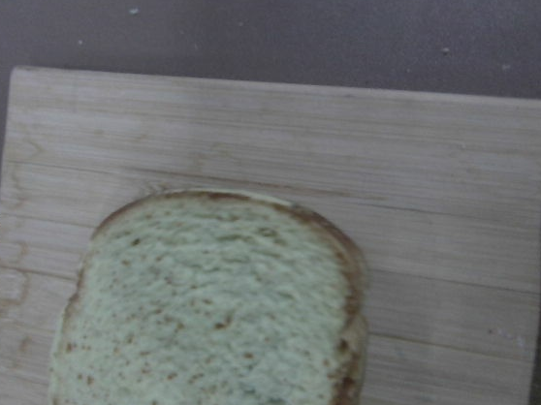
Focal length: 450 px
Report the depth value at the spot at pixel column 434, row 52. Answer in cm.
about 18 cm
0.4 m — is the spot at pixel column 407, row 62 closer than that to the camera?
yes
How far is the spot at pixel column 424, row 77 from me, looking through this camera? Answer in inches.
about 7 in
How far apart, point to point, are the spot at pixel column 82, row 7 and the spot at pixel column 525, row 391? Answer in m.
about 0.24 m
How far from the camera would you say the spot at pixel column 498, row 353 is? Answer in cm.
about 15 cm
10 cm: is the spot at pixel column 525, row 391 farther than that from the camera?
yes
